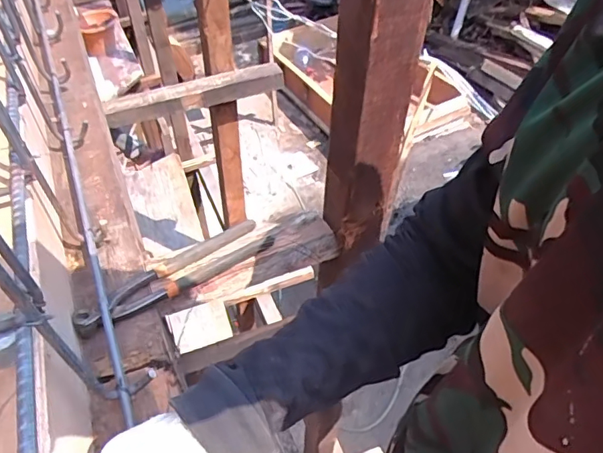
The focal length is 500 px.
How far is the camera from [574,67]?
0.847ft

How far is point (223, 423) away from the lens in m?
0.309

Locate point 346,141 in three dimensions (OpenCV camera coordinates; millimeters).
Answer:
(44, -85, 503)

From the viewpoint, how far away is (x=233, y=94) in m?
1.035

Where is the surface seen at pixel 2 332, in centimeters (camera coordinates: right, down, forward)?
(-21.5, 7.6, 34.4)

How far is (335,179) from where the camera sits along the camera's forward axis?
550 millimetres

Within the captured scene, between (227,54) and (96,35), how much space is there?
1.628 m

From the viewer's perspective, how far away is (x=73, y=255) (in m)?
0.555

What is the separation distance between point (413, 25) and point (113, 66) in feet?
6.755

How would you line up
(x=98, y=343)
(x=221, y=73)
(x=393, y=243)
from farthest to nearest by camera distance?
(x=221, y=73) → (x=98, y=343) → (x=393, y=243)

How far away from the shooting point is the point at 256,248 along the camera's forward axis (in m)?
0.560

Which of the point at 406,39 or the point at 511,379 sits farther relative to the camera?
the point at 406,39

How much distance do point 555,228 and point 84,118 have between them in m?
0.686

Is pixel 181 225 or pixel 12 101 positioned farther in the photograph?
pixel 181 225

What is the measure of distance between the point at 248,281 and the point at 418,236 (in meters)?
0.239

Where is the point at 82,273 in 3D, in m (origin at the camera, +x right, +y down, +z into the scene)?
(-0.244, 0.052, 0.539)

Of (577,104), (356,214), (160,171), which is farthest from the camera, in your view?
(160,171)

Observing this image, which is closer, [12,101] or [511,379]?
[511,379]

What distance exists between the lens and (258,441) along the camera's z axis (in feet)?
1.037

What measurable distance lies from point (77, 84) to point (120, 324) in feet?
1.623

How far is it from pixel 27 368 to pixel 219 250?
28.0 cm

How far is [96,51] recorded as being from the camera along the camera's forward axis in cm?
223.5

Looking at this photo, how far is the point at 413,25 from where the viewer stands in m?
0.390
